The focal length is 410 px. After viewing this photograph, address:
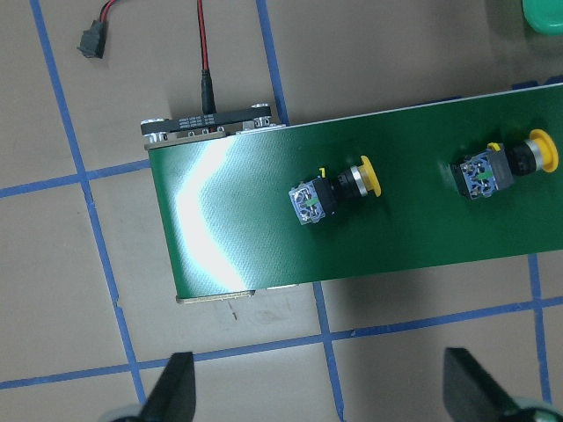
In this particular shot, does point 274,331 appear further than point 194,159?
Yes

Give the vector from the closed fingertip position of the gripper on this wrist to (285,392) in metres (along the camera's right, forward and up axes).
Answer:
(-0.011, 0.338, -0.162)

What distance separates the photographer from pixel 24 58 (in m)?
0.450

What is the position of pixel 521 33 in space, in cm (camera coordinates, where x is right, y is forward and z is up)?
(24.2, 41.4, 18.3)

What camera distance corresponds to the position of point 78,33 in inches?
17.40

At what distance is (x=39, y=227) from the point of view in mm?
481

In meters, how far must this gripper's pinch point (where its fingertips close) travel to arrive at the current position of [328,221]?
0.232

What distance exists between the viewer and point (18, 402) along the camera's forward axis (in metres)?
0.523

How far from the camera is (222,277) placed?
15.73 inches

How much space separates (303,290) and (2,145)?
38.5cm

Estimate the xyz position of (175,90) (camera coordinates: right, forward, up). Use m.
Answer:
(-0.118, 0.446, 0.134)

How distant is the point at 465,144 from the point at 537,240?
0.370 ft

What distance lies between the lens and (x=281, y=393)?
0.499 metres

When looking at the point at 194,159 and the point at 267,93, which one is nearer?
the point at 194,159

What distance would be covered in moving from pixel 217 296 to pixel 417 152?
234mm

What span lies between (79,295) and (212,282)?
20.2 cm

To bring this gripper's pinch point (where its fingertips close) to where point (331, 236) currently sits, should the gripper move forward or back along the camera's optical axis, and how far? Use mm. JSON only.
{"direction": "forward", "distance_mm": 227}

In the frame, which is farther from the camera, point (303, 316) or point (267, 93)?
point (303, 316)

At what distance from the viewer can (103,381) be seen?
1.676 feet

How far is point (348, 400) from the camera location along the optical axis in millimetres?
495

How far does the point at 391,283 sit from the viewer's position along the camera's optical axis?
0.467 metres

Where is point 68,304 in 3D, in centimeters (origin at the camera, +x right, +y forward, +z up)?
(-26.2, 49.6, -11.2)

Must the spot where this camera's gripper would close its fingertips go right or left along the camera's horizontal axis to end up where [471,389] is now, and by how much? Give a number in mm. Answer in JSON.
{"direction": "right", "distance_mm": 44}

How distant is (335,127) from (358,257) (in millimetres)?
124

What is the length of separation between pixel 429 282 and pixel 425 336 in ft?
0.214
